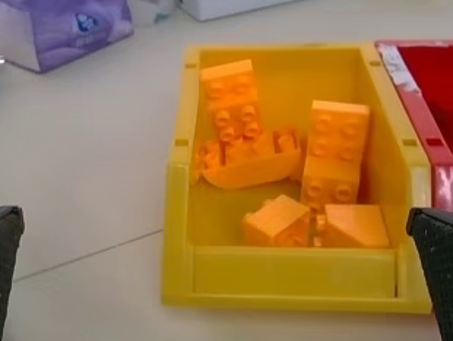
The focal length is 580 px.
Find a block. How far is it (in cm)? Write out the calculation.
Position in the image: (282, 220)
Opposite edges: (243, 220), (309, 220)
Apparent span = 309 - 243 = 66 px
Physical span: about 3.4 cm
Distance from the camera = focal length * physical span / apparent span = 580 * 3.4 / 66 = 29.9 cm
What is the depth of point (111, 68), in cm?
53.3
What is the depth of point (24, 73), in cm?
53.8
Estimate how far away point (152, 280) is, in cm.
31.0
